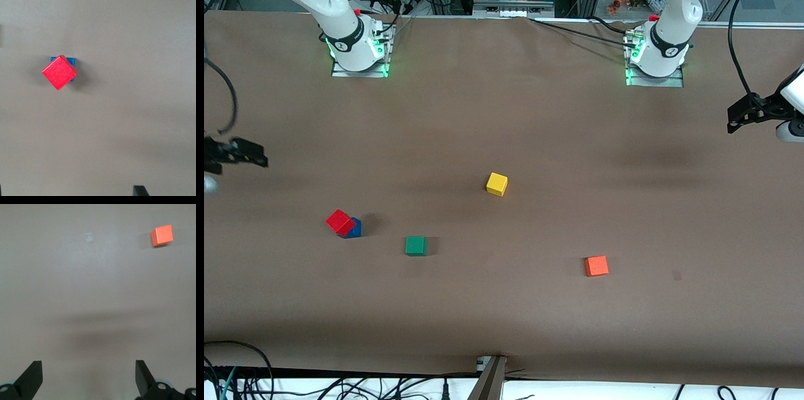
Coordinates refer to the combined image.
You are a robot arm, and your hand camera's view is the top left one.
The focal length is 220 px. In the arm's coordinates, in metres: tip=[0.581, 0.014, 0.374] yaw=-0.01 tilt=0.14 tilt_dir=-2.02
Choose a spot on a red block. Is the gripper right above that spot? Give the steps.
Red block: at (58, 72)
Spot straight below the gripper: (87, 96)
Error right in the image ≈ -0.052 m
Error up in the image ≈ 0.063 m
Image right, in the arm's axes = (cos(yaw), sin(yaw)) = (cos(-0.01), sin(-0.01)) = (1.000, -0.010)
Image up, in the arm's axes = (-sin(yaw), cos(yaw)) = (0.010, 1.000)
Move = error right · image right + error up · image up = -0.052 · (1.000, -0.010) + 0.063 · (0.010, 1.000) = (-0.051, 0.064) m
Target = tip + move = (0.581, 0.014) + (-0.051, 0.064) = (0.530, 0.078) m
Length of the move = √((-0.051)² + 0.064²) = 0.082 m
Lined up (within 0.02 m)? 0.082 ≥ 0.02, so no
